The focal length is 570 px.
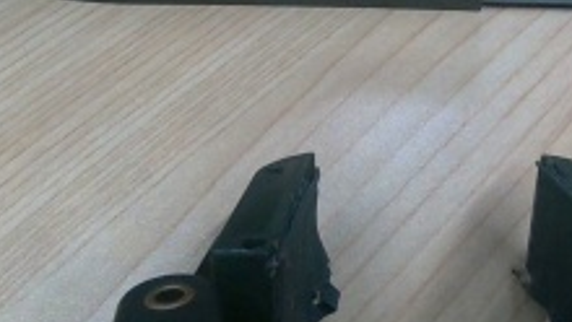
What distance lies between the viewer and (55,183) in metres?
0.125

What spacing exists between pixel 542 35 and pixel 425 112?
37 mm

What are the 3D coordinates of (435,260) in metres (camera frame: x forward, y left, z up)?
(0.106, -0.029, -0.019)

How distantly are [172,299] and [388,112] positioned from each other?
71 millimetres

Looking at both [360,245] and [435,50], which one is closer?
[360,245]

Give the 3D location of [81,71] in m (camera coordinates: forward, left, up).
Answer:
(0.139, 0.046, 0.020)

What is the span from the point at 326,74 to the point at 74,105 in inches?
2.22

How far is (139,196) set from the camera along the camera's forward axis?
0.397 feet

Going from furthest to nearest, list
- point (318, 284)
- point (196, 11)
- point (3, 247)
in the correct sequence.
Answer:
point (196, 11)
point (3, 247)
point (318, 284)

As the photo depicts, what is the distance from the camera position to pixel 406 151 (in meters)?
0.118

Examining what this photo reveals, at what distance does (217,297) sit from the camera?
6.9cm

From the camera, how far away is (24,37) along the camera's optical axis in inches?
5.75

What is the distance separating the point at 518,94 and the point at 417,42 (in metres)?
0.027

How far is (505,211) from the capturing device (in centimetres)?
10.8

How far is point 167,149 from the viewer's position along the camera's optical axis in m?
0.126

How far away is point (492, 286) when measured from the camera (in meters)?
0.101

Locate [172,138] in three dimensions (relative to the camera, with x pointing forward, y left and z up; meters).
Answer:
(0.127, 0.024, 0.005)

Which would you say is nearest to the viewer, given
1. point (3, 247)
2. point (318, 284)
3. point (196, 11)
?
point (318, 284)

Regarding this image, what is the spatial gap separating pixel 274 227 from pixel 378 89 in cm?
6.3

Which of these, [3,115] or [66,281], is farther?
[3,115]

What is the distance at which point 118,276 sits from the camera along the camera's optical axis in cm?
11.3

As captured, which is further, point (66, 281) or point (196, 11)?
point (196, 11)
